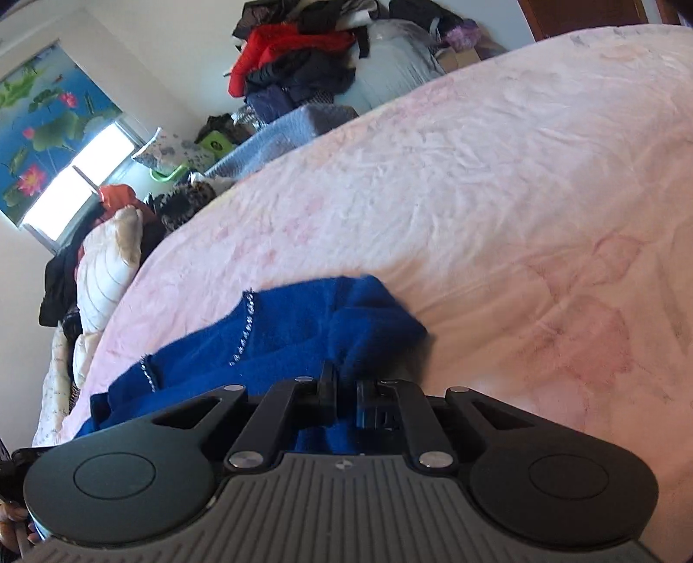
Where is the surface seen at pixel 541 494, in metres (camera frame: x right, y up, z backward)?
(0.035, -0.037, -0.040)

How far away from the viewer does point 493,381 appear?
116 mm

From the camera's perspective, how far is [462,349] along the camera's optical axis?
133mm

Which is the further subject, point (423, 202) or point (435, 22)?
point (435, 22)

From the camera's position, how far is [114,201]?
0.828m

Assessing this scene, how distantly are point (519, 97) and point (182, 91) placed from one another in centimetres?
282.9

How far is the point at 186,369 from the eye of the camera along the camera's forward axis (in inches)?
9.37

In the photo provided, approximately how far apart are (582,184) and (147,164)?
2.339 meters

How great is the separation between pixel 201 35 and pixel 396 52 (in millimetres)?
1562

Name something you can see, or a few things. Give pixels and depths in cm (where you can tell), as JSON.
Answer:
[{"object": "pink blanket", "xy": [497, 208], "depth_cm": 16.5}, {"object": "window", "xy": [78, 182]}]

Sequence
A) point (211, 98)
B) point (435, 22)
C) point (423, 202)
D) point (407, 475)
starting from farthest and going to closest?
point (211, 98)
point (435, 22)
point (423, 202)
point (407, 475)

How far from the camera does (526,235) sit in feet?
0.474

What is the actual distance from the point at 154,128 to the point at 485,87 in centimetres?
266.0

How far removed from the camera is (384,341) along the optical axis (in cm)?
12.9

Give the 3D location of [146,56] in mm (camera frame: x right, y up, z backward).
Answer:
(-1663, 1956, -1786)

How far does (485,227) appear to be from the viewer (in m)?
0.164

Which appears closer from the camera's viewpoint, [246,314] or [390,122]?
[246,314]

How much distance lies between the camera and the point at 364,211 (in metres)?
0.242
